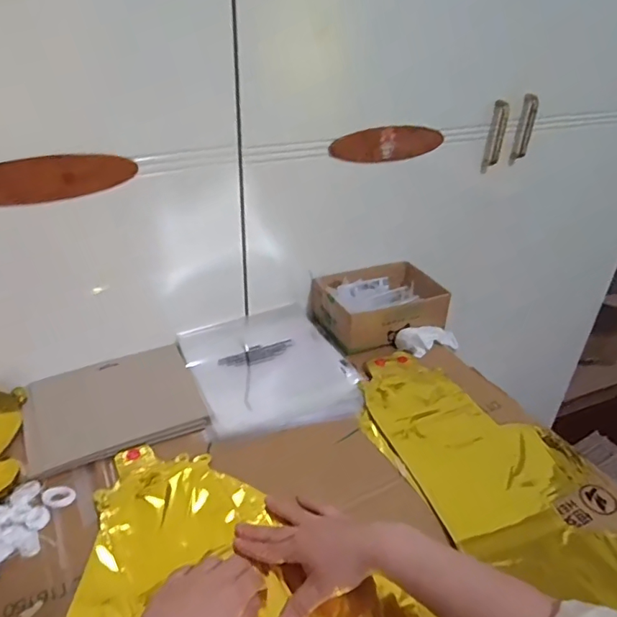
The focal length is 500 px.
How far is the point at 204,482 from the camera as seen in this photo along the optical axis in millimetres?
563

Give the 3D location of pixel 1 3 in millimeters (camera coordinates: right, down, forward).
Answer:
(-372, -369, 608)

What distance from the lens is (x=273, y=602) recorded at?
0.45 m

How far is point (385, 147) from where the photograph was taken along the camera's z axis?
2.492 feet

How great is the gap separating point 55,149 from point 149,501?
0.45 m

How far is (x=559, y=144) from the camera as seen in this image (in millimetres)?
1051

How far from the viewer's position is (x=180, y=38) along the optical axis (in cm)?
64.6

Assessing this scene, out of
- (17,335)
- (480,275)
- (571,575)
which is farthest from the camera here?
(480,275)

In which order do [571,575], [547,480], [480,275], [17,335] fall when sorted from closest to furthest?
[571,575]
[547,480]
[17,335]
[480,275]

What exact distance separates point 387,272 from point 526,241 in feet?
2.04

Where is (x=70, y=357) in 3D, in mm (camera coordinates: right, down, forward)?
(-328, 67, 690)

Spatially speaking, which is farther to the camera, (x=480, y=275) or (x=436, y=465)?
(x=480, y=275)

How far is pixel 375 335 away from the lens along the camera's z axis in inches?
30.29

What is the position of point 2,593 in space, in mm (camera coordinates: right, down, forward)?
(-273, 255, 449)

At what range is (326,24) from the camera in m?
0.62

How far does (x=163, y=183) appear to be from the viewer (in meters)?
0.66

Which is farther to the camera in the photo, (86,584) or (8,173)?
(8,173)

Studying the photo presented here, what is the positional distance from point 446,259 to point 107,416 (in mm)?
1159

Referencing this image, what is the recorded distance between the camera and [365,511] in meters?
0.56

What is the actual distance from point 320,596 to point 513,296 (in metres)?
1.24

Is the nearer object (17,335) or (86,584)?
(86,584)

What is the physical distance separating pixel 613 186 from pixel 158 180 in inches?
35.26

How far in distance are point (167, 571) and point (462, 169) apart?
1186 mm
